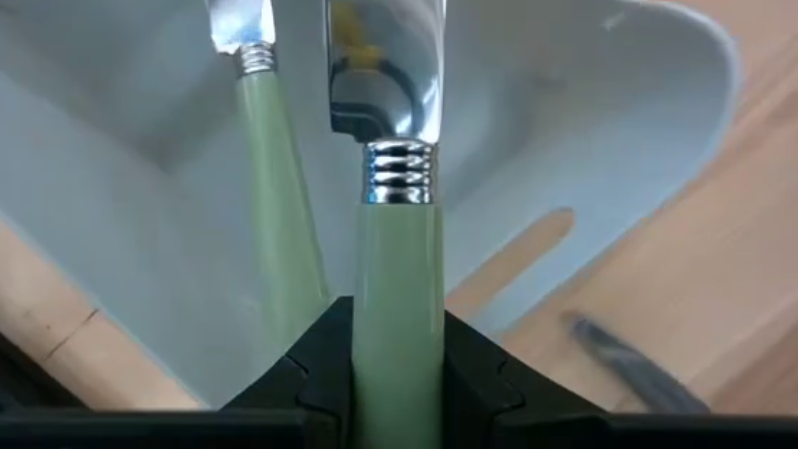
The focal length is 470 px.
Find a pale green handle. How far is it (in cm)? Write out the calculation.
Position in the image: (397, 328)
Endpoints: (352, 348), (442, 348)
Span in the image = 442 - 352 = 90 px
True span ~ 1.4 cm
Depth = focal length * true span / span in the image = 470 * 1.4 / 90 = 7.3 cm
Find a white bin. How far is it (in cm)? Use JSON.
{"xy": [59, 78], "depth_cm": 16.7}
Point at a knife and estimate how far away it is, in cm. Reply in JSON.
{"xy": [386, 9], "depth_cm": 8.2}
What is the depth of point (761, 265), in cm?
18.7
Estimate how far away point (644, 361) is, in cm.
19.6
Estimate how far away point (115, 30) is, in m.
0.16
